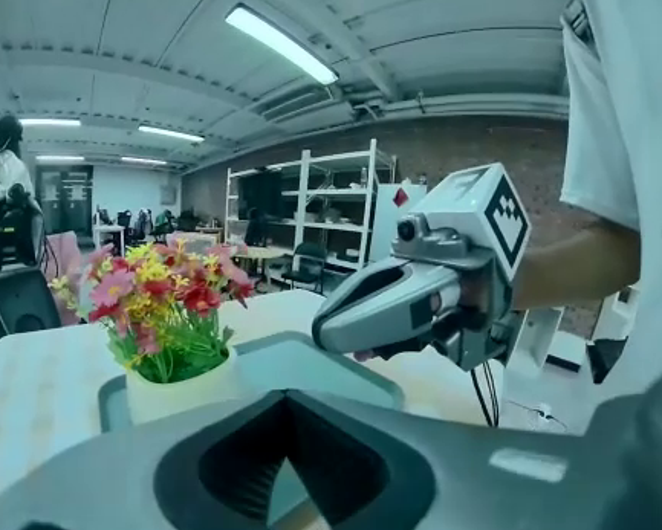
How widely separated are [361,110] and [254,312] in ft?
10.57

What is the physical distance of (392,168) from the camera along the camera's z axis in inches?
113.73

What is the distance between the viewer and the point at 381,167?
2898mm

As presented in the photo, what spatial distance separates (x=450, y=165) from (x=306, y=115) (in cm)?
200.6

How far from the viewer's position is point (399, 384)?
0.32 meters

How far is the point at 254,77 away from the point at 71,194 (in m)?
5.50

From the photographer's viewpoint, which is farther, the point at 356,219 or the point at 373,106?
the point at 356,219

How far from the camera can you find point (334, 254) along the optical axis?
3003 mm

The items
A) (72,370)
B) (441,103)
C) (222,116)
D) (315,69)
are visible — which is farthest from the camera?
(222,116)

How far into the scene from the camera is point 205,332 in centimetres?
19.1

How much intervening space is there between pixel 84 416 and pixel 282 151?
4.48 metres

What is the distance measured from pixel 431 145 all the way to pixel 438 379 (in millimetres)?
3026

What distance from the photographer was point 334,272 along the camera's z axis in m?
2.83

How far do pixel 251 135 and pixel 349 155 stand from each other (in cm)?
272.5

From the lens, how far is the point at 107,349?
0.25 m

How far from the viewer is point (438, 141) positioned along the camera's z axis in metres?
2.61

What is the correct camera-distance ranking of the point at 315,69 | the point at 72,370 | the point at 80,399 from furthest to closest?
the point at 315,69 > the point at 72,370 > the point at 80,399

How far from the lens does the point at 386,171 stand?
2.96m

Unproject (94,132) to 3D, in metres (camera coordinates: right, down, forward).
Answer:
(-4.564, -2.868, 2.767)

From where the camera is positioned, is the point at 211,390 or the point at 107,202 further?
the point at 107,202

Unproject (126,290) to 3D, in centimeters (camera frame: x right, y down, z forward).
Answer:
(-13.7, 1.7, 11.7)

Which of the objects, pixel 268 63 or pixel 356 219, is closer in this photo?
pixel 268 63

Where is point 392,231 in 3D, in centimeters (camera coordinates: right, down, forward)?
(64.1, -35.0, 244.2)
